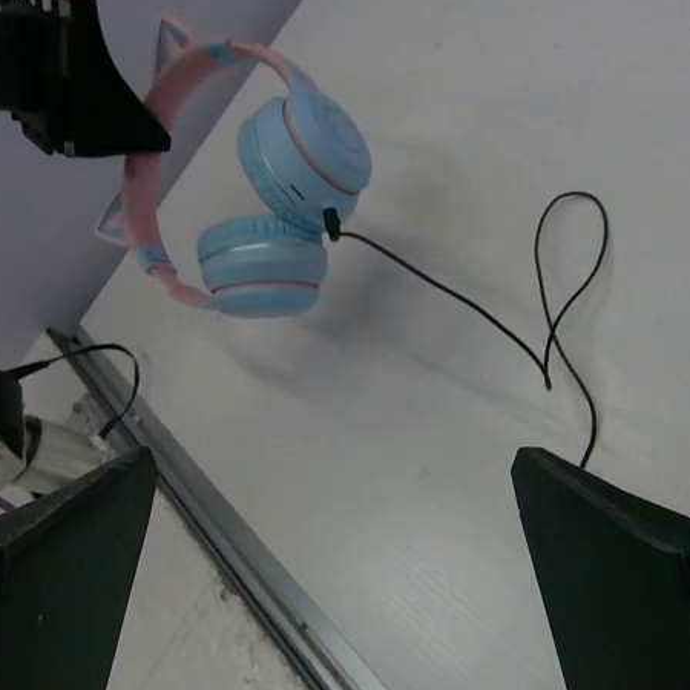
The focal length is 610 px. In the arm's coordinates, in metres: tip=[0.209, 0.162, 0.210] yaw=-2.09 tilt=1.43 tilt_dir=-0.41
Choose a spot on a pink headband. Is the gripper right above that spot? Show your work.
Pink headband: at (195, 62)
Where the gripper would land: (595, 597)
Offset right in the image ≈ -0.139 m
Offset up in the image ≈ 0.338 m
Image right, in the arm's axes = (cos(yaw), sin(yaw)) = (cos(-2.09), sin(-2.09)) = (-0.496, -0.868)
Image up, in the arm's axes = (-sin(yaw), cos(yaw)) = (0.868, -0.496)
Move = offset right * image right + offset up * image up = -0.139 * (-0.496, -0.868) + 0.338 * (0.868, -0.496) = (0.362, -0.047) m
New position = tip + move = (0.209, 0.162) + (0.362, -0.047) = (0.571, 0.115) m
Length of the move = sqrt(0.362^2 + (-0.047)^2) = 0.365 m
Lined up (within 0.02 m)? 0.365 >= 0.02, so no
